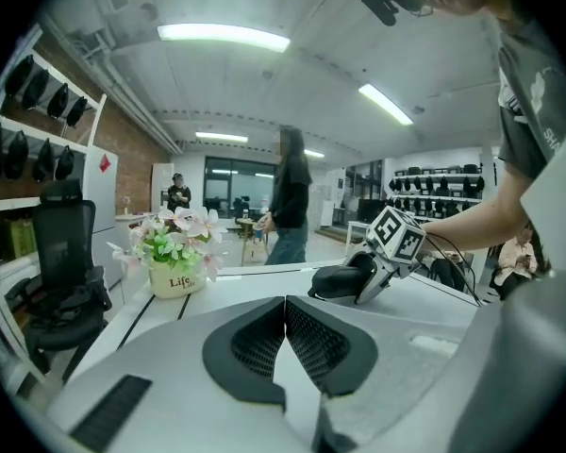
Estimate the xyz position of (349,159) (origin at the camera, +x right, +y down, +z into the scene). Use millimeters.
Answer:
(2250, -2292, 4327)

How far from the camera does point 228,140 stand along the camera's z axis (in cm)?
391.3

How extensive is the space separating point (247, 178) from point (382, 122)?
14.126 ft

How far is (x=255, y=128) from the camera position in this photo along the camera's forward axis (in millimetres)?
2938

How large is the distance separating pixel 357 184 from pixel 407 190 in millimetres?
2670

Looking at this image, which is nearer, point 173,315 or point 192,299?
point 173,315

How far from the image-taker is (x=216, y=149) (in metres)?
4.362

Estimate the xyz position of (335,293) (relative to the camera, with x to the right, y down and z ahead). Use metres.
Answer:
(0.100, 0.127, 0.250)

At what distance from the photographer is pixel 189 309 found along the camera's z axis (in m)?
0.242

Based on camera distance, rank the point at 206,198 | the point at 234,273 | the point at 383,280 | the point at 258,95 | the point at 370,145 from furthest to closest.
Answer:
1. the point at 206,198
2. the point at 370,145
3. the point at 258,95
4. the point at 234,273
5. the point at 383,280

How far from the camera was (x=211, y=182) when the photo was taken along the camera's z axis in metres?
4.615

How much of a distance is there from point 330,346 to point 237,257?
2885 millimetres

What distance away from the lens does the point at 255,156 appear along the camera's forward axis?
479.8cm

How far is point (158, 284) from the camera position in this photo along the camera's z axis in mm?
234

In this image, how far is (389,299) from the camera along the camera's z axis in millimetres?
306

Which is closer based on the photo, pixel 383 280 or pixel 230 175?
pixel 383 280

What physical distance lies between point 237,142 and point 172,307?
16.208 ft

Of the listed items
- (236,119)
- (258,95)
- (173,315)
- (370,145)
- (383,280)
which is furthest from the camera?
(370,145)

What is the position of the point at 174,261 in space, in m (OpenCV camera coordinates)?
(-0.222, 0.072, 0.247)

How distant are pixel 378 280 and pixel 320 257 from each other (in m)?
2.907

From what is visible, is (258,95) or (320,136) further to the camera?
(320,136)

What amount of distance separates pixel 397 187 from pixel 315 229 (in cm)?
340.9

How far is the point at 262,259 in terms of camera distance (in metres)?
2.714
